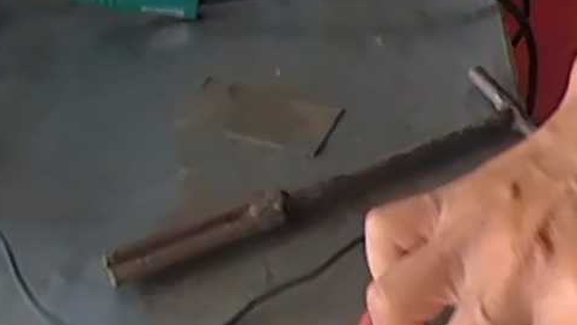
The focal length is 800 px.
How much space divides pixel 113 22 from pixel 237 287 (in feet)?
0.74

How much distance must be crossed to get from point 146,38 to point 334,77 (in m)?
0.13

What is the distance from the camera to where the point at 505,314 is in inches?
10.01

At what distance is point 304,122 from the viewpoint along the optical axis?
0.43 metres

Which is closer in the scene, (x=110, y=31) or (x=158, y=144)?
(x=158, y=144)

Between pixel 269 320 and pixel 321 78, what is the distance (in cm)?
16.9

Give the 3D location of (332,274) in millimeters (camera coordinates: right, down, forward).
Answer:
(19, 49, 351)

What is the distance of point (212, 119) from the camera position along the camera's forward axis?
43.8 centimetres

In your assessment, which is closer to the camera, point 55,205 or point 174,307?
point 174,307

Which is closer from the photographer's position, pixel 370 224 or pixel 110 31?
pixel 370 224

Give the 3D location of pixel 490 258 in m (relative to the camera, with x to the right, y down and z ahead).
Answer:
(0.067, 0.032, 0.263)

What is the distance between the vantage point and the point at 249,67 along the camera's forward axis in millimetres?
473

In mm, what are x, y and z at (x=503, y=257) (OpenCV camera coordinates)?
(71, 31, 261)

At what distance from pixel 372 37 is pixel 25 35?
8.45 inches

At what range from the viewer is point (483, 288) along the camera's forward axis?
0.855 ft

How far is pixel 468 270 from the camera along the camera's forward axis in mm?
268

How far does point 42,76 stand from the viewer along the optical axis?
1.613 feet

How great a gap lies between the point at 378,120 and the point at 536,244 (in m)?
0.18

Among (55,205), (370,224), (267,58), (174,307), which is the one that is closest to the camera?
(370,224)

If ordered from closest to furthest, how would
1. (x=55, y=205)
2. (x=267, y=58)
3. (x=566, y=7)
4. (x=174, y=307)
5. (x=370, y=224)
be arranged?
(x=370, y=224) → (x=174, y=307) → (x=55, y=205) → (x=267, y=58) → (x=566, y=7)

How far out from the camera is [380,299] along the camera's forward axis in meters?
0.27

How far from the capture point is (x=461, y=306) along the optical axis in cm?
26.6

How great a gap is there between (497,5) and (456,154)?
0.495 ft
